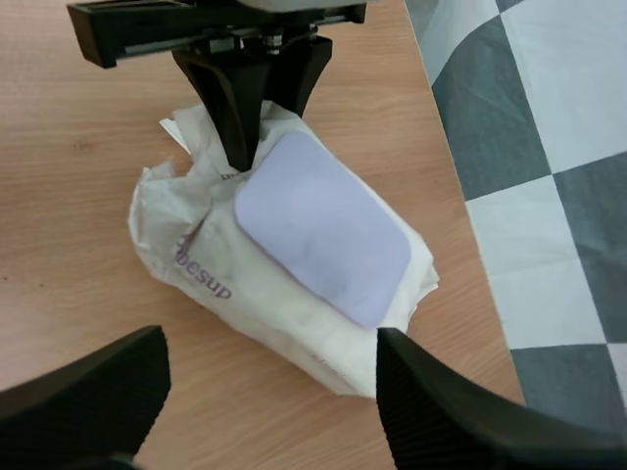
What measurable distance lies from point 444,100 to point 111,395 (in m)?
0.402

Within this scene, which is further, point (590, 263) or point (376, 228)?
point (590, 263)

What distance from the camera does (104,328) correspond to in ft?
0.713

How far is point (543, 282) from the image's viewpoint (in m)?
0.353

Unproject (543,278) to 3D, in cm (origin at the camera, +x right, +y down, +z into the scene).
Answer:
(21.3, 3.7, 35.3)

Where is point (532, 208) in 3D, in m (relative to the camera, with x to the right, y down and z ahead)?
(0.202, -0.029, 0.352)

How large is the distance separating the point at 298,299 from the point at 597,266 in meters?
0.282

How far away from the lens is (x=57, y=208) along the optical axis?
0.219m

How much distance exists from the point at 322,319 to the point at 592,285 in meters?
0.268

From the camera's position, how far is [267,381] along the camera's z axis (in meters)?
0.256

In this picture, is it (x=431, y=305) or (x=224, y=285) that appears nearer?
(x=224, y=285)

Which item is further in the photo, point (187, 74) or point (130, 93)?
point (130, 93)

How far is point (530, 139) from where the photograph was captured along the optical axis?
13.63 inches

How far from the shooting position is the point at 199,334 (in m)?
0.241

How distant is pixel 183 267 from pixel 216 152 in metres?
0.073

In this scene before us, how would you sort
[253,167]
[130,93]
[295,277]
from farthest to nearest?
[130,93] → [253,167] → [295,277]

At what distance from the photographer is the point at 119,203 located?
235 mm

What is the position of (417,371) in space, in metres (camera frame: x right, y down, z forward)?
(0.023, 0.030, 0.084)

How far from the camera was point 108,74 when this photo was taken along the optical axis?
247mm

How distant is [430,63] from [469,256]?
0.701ft

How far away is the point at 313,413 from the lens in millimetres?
267

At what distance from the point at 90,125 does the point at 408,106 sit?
27.8 cm

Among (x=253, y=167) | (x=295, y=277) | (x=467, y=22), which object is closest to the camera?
(x=295, y=277)
